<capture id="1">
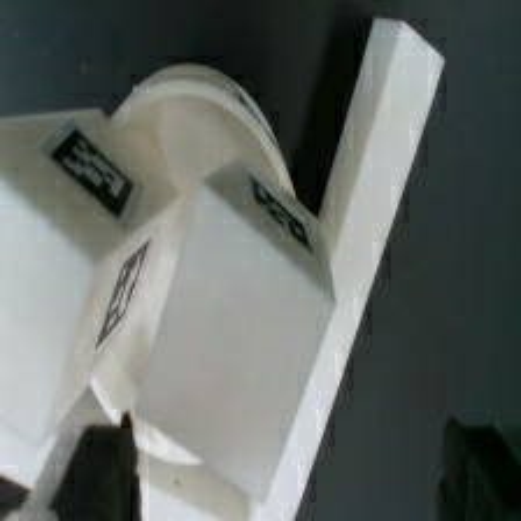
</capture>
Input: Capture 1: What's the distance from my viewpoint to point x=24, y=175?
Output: around 0.088 metres
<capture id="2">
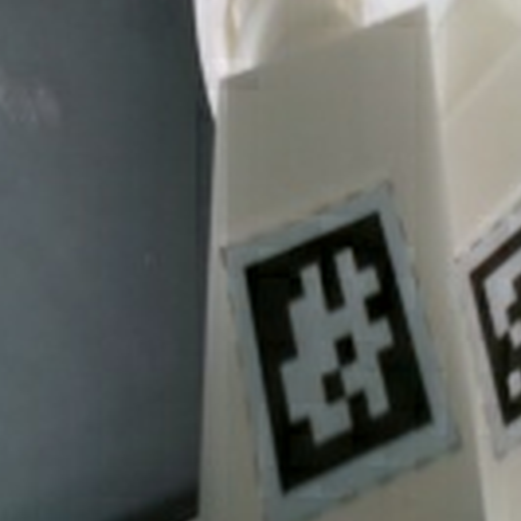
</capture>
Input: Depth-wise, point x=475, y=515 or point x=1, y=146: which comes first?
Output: point x=475, y=515
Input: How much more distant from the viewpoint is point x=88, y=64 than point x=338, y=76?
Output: around 0.076 metres
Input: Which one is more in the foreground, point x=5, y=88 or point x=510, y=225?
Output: point x=510, y=225
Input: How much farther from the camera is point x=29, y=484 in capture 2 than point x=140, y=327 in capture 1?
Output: 0.056 metres
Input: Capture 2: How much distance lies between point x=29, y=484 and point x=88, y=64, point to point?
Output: around 0.114 metres
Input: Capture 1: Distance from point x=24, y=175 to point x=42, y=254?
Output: around 0.012 metres
